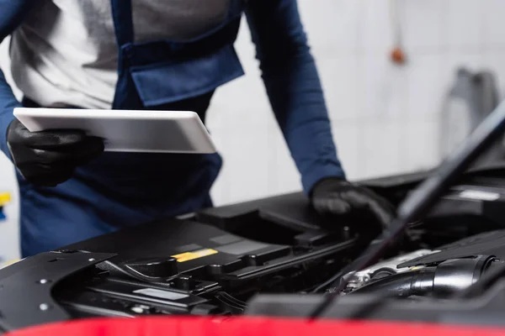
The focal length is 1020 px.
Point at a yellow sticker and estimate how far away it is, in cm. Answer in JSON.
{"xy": [194, 254], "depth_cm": 126.0}
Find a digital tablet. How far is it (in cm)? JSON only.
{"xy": [127, 128], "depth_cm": 119.9}
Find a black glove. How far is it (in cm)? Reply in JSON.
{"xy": [50, 153], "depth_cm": 128.0}
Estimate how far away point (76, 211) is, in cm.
154.1
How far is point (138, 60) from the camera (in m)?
1.465
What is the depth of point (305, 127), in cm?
170.2
